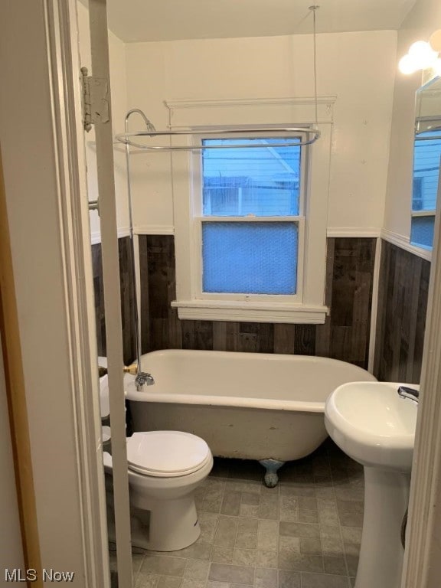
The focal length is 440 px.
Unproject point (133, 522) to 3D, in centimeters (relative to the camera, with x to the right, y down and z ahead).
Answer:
(-40, 106, 202)

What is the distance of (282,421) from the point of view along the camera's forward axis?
2256 millimetres

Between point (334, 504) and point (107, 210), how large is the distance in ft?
6.31

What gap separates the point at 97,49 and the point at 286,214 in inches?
81.2

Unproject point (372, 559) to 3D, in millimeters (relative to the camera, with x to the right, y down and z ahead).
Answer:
(528, 921, 1513)

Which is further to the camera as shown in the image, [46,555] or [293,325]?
[293,325]

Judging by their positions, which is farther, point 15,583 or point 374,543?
point 374,543

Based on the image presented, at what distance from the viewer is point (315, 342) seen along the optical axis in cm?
293

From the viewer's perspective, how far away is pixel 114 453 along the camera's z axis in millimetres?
1137

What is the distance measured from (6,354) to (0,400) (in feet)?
0.32

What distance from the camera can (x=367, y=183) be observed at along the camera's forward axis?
270 centimetres

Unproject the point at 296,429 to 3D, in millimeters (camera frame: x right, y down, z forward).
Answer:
(396, 707, 2266)

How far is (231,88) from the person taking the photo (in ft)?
8.84

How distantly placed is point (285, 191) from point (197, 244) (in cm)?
68

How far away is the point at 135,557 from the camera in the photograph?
1.88 metres

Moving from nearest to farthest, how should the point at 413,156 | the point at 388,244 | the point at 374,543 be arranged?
the point at 374,543 → the point at 413,156 → the point at 388,244

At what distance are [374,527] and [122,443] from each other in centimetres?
95

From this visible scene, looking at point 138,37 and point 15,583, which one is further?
point 138,37

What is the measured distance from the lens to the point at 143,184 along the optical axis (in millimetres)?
2904

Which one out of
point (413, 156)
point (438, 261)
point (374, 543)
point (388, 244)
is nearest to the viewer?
point (438, 261)

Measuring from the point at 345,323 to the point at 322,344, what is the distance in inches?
8.1

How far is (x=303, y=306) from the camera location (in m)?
2.87

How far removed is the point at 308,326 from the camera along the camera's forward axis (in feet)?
9.59
